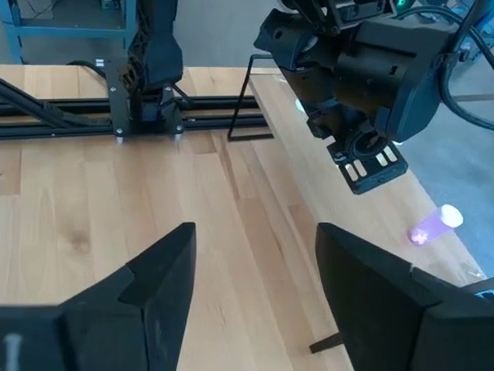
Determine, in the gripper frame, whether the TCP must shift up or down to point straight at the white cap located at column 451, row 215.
In the tool frame, pointing straight at the white cap located at column 451, row 215 requires the gripper to move down.

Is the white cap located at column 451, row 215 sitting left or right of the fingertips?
To line up with the white cap located at column 451, row 215, the gripper must shift right.

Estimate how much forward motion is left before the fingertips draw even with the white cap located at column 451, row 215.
The fingertips would draw level with the white cap located at column 451, row 215 after a forward move of 24.6 cm.

